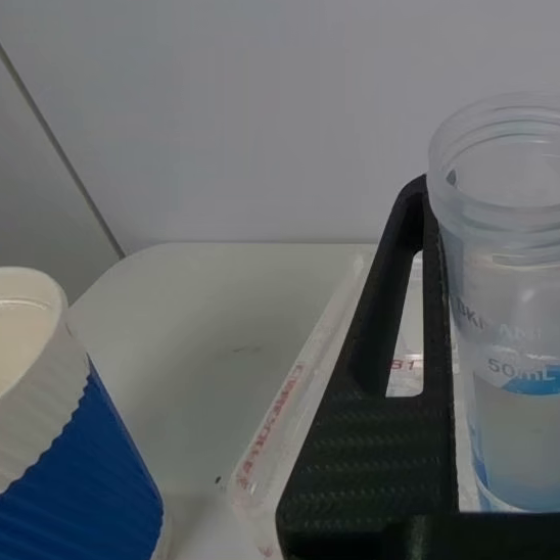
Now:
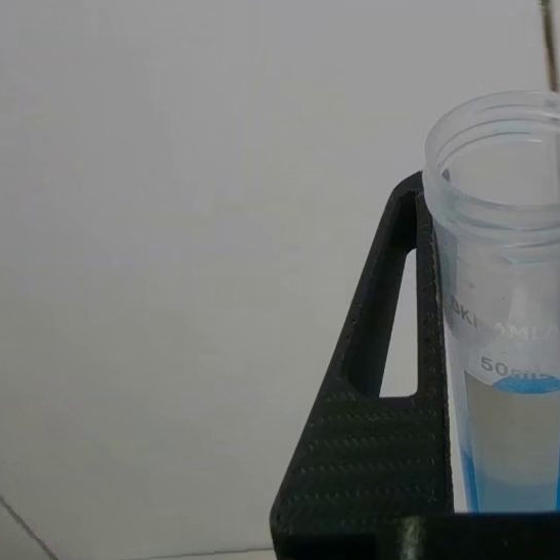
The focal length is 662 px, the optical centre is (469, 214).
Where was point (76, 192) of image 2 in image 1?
out of view
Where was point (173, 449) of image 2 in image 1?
[225, 9]
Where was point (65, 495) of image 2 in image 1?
[85, 109]
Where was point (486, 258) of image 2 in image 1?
moved
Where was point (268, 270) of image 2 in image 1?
out of view
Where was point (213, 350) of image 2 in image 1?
out of view
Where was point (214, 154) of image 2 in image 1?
out of view
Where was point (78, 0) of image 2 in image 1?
out of view
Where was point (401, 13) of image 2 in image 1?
out of view
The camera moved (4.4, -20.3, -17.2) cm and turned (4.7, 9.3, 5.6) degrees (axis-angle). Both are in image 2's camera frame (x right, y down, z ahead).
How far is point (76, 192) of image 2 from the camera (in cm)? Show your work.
In image 1: out of view, so can't triangulate
Depth by eye ~ 32.1 cm
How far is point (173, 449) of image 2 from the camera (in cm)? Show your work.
In image 1: (225, 9)
Lens distortion: small
Without the rotation = (225, 9) rotated by (-4.7, -9.3, -5.6) degrees = (83, 85)
Disparity in y = 85 - 449 = -364 px
Pixels from centre = 85 - 214 = -129 px
Depth = (focal length * move down - pixels from centre * move ahead) / disparity = (662 * (-20.3) - (-129) * (-17.2)) / (-364) = (-13438.6 - 2218.8) / (-364) = -15657.4 / (-364) = 43.0 cm
